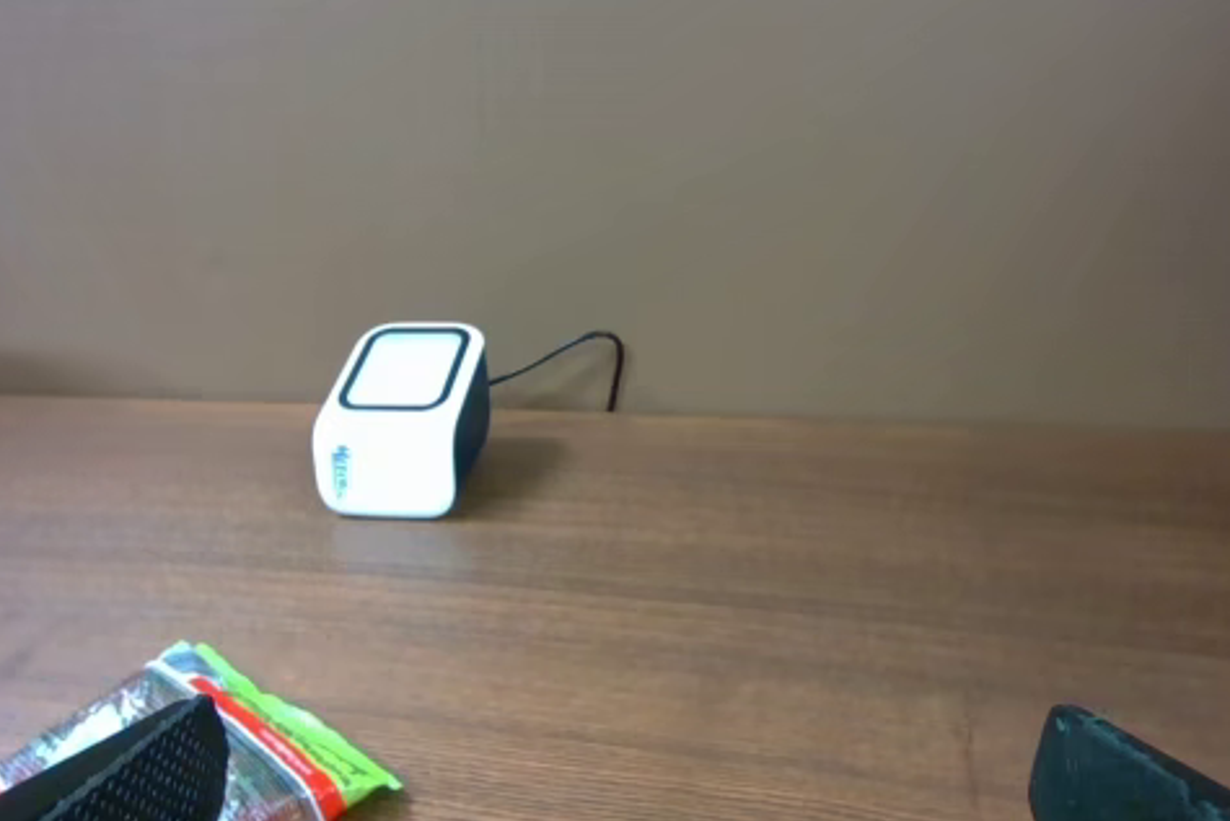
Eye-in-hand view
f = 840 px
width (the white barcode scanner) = 10 cm
